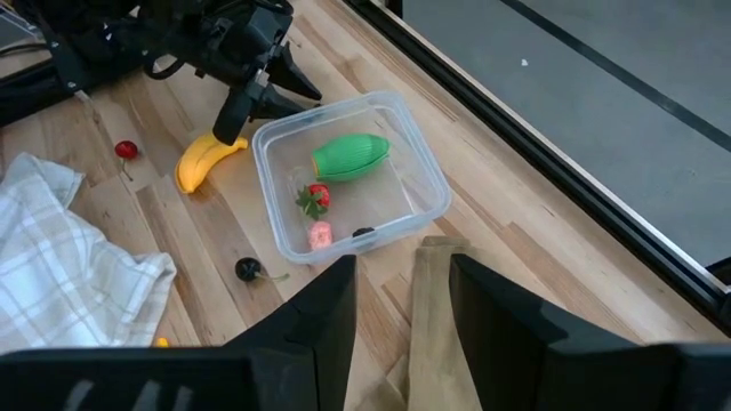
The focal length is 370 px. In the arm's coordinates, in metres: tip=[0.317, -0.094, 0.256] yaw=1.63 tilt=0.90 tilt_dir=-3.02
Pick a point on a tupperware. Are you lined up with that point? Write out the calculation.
Tupperware: pixel (347, 177)
Spot straight below the gripper: (405, 375)
Offset right in the image ≈ -0.055 m
Offset up in the image ≈ 0.199 m
Image right, in the arm's axes = (cos(yaw), sin(yaw)) = (cos(1.63), sin(1.63)) = (-0.059, 0.998)
Image up, in the arm's axes = (-sin(yaw), cos(yaw)) = (-0.998, -0.059)
Move = offset right × image right + offset up × image up = -0.055 × (-0.059, 0.998) + 0.199 × (-0.998, -0.059) = (-0.195, -0.067) m
Goal = tip + move = (0.317, -0.094) + (-0.195, -0.067) = (0.122, -0.161) m
Distance to move = √((-0.195)² + (-0.067)²) = 0.206 m
Lined up (within 0.02 m)? 0.206 ≥ 0.02, so no
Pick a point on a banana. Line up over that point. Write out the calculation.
Banana: pixel (206, 162)
Spot straight below the gripper: (405, 375)
Offset right in the image ≈ -0.229 m
Offset up in the image ≈ 0.231 m
Image right, in the arm's axes = (cos(yaw), sin(yaw)) = (cos(1.63), sin(1.63)) = (-0.059, 0.998)
Image up, in the arm's axes = (-sin(yaw), cos(yaw)) = (-0.998, -0.059)
Move = offset right × image right + offset up × image up = -0.229 × (-0.059, 0.998) + 0.231 × (-0.998, -0.059) = (-0.217, -0.242) m
Goal = tip + move = (0.317, -0.094) + (-0.217, -0.242) = (0.100, -0.336) m
Distance to move = √((-0.217)² + (-0.242)²) = 0.325 m
Lined up before moving (within 0.02 m)? 0.325 ≥ 0.02, so no
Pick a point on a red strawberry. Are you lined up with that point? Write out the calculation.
Red strawberry: pixel (316, 196)
Spot straight below the gripper: (405, 375)
Offset right in the image ≈ -0.086 m
Offset up in the image ≈ 0.170 m
Image right, in the arm's axes = (cos(yaw), sin(yaw)) = (cos(1.63), sin(1.63)) = (-0.059, 0.998)
Image up, in the arm's axes = (-sin(yaw), cos(yaw)) = (-0.998, -0.059)
Move = offset right × image right + offset up × image up = -0.086 × (-0.059, 0.998) + 0.170 × (-0.998, -0.059) = (-0.165, -0.096) m
Goal = tip + move = (0.317, -0.094) + (-0.165, -0.096) = (0.152, -0.190) m
Distance to move = √((-0.165)² + (-0.096)²) = 0.191 m
Lined up (within 0.02 m)? 0.191 ≥ 0.02, so no
